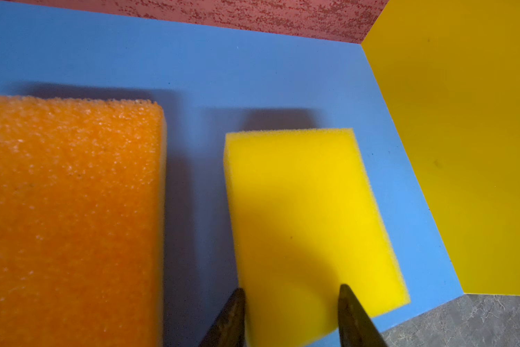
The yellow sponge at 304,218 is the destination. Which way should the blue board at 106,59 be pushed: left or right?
right
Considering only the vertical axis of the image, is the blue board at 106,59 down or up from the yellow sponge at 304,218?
up
